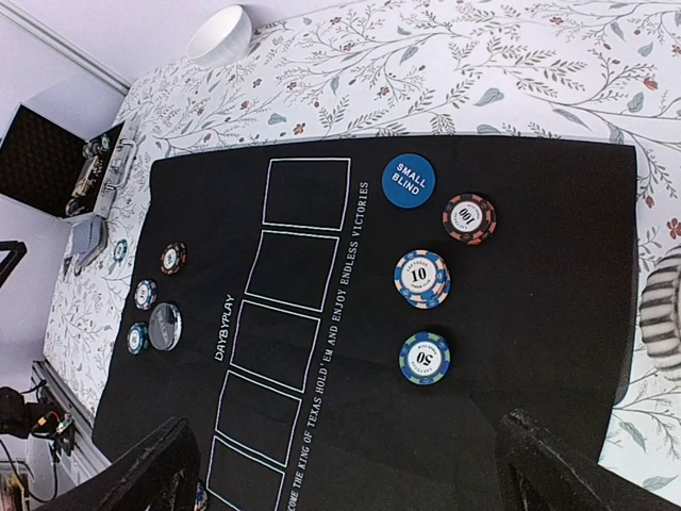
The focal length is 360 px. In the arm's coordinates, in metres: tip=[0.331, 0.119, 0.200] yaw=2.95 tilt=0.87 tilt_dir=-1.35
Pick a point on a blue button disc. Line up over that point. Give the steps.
Blue button disc: pixel (408, 181)
Where the gripper would land: (454, 393)
Offset right in the picture: about -0.021 m
Offset up in the picture: about 0.179 m
Picture right, in the arm's axes = (cos(yaw), sin(yaw)) = (cos(2.95), sin(2.95)) = (-0.982, 0.190)
Picture up, in the arm's axes = (-sin(yaw), cos(yaw)) = (-0.190, -0.982)
Move = offset right * picture right + offset up * picture up = -0.021 * (-0.982, 0.190) + 0.179 * (-0.190, -0.982) = (-0.013, -0.180) m
New position = tip + move = (0.331, 0.119) + (-0.013, -0.180) = (0.318, -0.061) m
Distance to move = sqrt((-0.013)^2 + (-0.180)^2) = 0.180 m
Lined up already (within 0.02 m)? 0.180 >= 0.02, so no
